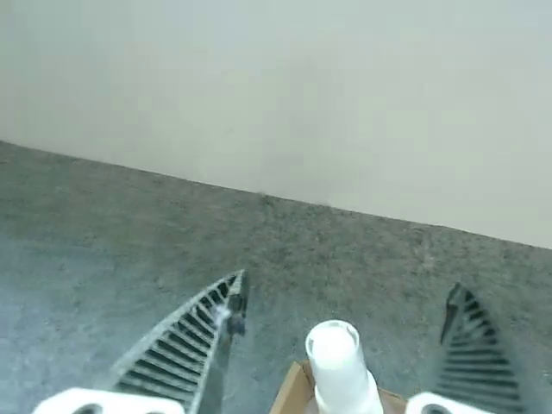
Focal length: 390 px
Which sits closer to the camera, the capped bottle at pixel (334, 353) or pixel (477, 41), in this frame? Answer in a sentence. It's the capped bottle at pixel (334, 353).
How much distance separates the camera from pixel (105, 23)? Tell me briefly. About 30.3 cm from the camera.
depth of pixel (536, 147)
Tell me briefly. Maybe 24.6 cm.
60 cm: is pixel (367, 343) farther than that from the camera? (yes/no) No.
